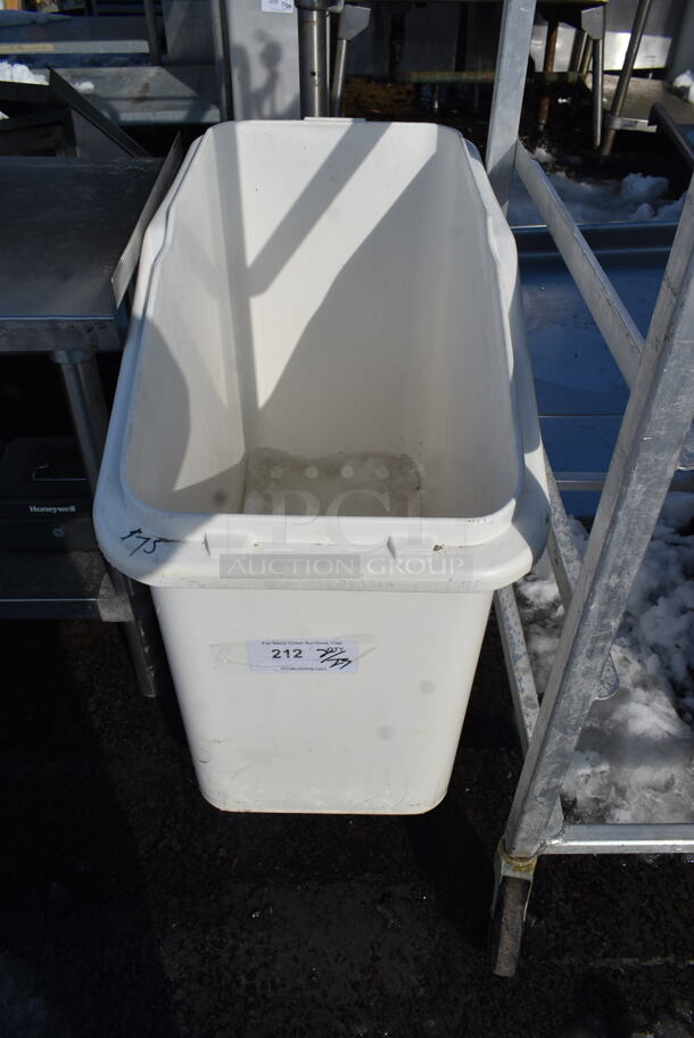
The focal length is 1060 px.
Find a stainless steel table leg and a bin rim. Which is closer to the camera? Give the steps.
Stainless steel table leg: pixel (92, 453), depth ≈ 123.1 cm
Bin rim: pixel (214, 528), depth ≈ 92.6 cm
Comparison: 92.6 < 123.1
Closer: bin rim
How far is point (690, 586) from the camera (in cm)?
153.1
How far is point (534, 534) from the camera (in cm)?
94.4
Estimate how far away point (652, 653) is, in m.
1.459
